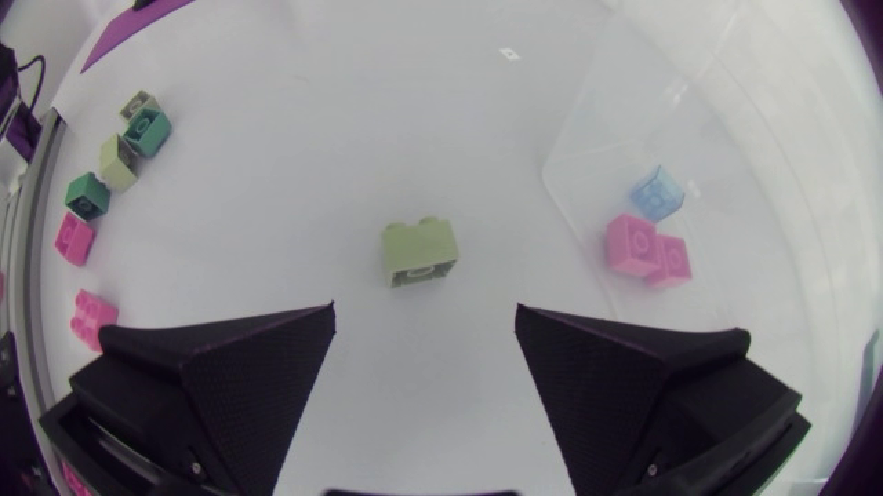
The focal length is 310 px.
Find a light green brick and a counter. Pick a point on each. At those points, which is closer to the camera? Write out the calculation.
Light green brick: pixel (420, 258), depth ≈ 13.2 cm
Counter: pixel (345, 124), depth ≈ 19.5 cm
Comparison: 13.2 < 19.5
Closer: light green brick
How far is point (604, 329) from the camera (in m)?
0.061
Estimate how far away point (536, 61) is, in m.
0.263
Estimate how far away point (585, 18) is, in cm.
35.7
